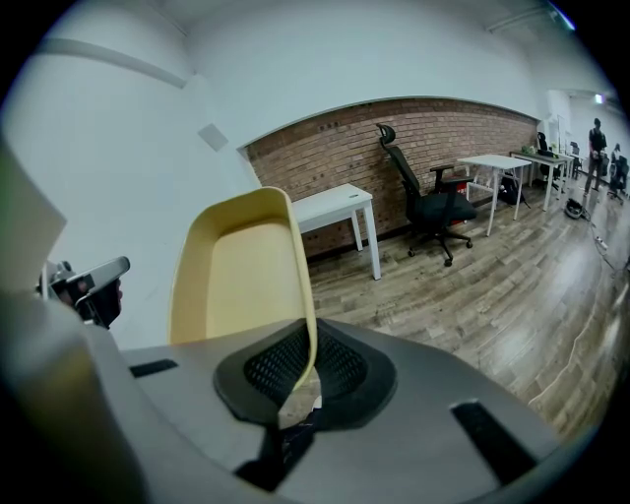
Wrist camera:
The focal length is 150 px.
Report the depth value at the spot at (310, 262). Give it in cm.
About 182.4 cm.
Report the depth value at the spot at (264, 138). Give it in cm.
About 113.8 cm.
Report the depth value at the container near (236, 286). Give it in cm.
About 14.8 cm.
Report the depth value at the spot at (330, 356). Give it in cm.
About 7.9 cm.
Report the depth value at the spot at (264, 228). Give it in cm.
About 17.2 cm.
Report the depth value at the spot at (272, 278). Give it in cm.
About 14.8 cm.
